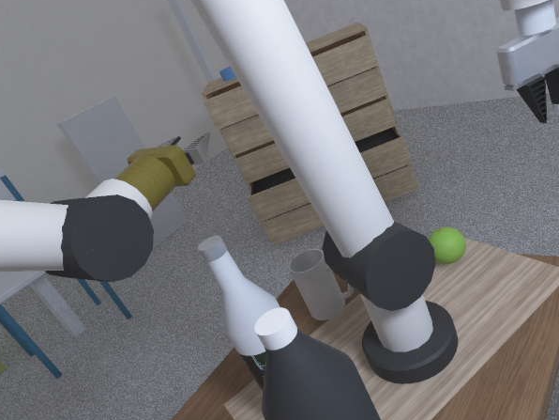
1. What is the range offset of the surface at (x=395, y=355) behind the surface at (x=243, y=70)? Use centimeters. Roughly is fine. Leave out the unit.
17
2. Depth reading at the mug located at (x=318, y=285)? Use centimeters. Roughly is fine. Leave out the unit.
81
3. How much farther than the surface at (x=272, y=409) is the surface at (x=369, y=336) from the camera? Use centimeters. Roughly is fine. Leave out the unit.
32
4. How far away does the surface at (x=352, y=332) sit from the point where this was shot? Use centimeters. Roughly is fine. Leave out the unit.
78
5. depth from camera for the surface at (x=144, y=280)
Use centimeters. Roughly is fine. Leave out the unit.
276
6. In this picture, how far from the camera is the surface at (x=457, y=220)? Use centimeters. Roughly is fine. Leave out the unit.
198
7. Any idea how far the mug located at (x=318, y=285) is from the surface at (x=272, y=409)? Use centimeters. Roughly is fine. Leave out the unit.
43
